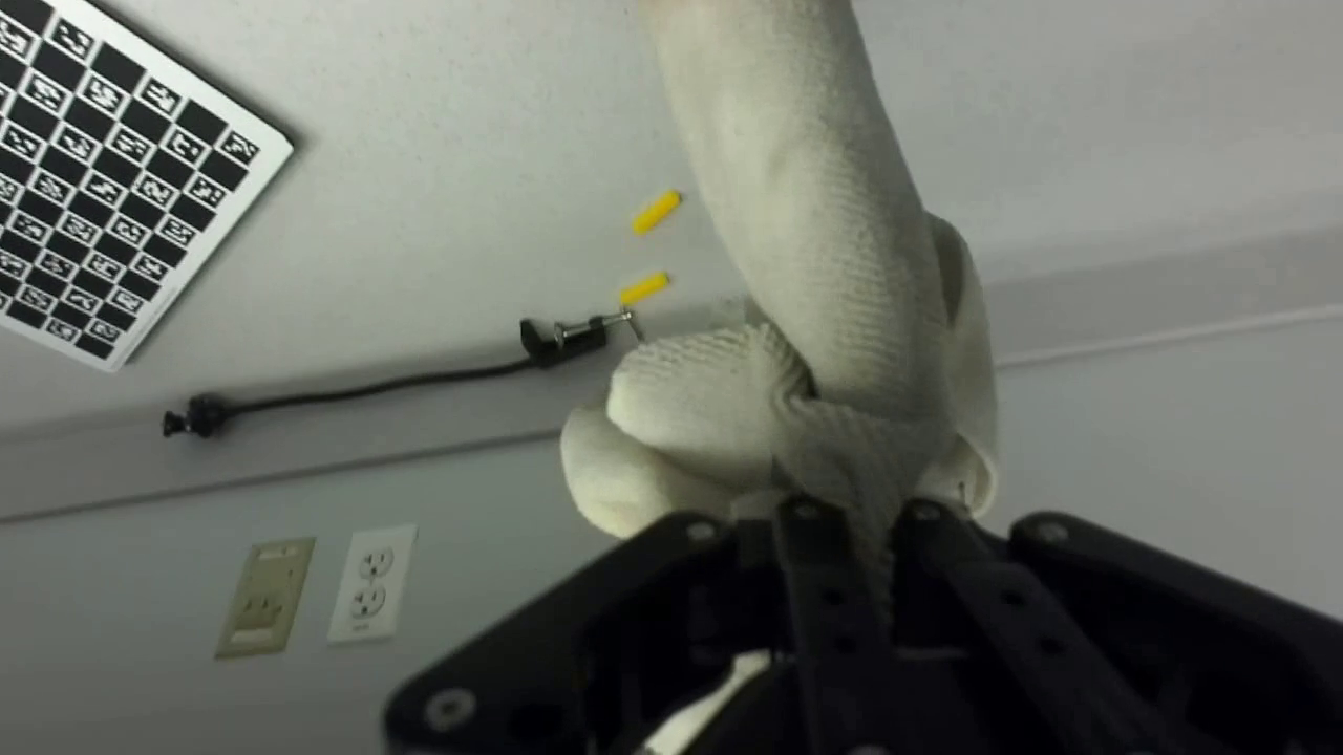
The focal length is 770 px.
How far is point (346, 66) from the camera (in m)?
0.589
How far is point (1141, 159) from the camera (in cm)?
68.1
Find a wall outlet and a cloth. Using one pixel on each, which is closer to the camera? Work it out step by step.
Wall outlet: pixel (375, 573), depth ≈ 75.9 cm
Cloth: pixel (827, 400), depth ≈ 14.5 cm
Depths: 14.5 < 75.9
Answer: cloth
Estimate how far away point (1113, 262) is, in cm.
77.7
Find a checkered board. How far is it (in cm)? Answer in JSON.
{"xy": [142, 160], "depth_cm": 63.7}
